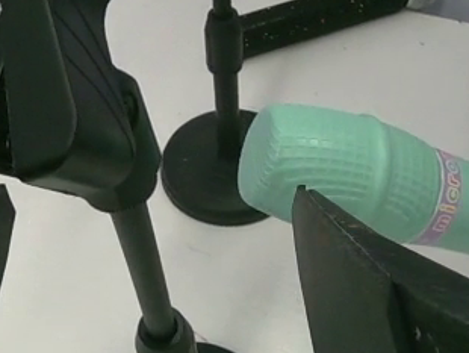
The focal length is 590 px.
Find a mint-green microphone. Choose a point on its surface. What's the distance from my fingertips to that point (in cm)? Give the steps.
Where the fingertips would meet: at (151, 206), depth ≈ 14.9 cm
Mint-green microphone: at (422, 196), depth ≈ 19.4 cm
Forward = object depth - fingertip depth = 19.4 - 14.9 = 4.5 cm
Right of the fingertips ≈ 8.7 cm
Down from the fingertips ≈ 0.3 cm
Total distance = sqrt(forward^2 + right^2 + down^2) = sqrt(4.5^2 + 8.7^2 + 0.3^2) = 9.8 cm
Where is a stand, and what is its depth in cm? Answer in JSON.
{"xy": [200, 161], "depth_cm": 46.2}
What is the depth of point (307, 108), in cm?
20.5
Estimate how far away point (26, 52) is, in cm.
9.9
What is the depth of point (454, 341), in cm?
6.4
